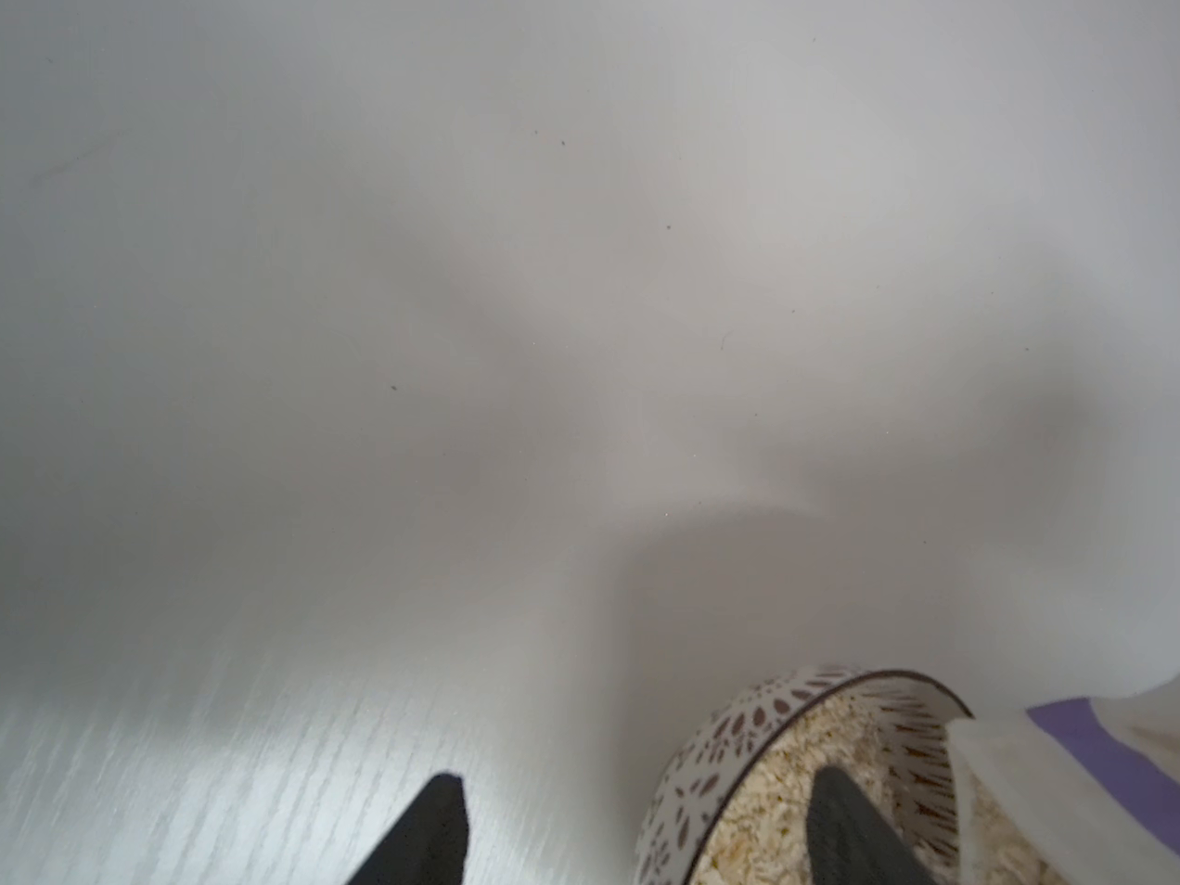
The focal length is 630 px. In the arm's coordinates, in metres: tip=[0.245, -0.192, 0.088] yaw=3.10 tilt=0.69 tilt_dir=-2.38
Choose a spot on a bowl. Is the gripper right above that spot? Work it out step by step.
Bowl: pixel (914, 707)
Where the gripper would land: (501, 644)
Error right in the picture ≈ 0.095 m
Error up in the picture ≈ -0.018 m
Picture right, in the arm's axes = (cos(yaw), sin(yaw)) = (cos(3.10), sin(3.10)) = (-0.999, 0.042)
Picture up, in the arm's axes = (-sin(yaw), cos(yaw)) = (-0.042, -0.999)
Move = error right × picture right + error up × picture up = 0.095 × (-0.999, 0.042) + (-0.018) × (-0.042, -0.999) = (-0.094, 0.022) m
Target = tip + move = (0.245, -0.192) + (-0.094, 0.022) = (0.151, -0.170) m
Length of the move = √((-0.094)² + 0.022²) = 0.097 m
Lined up (within 0.02 m)? 0.097 ≥ 0.02, so no
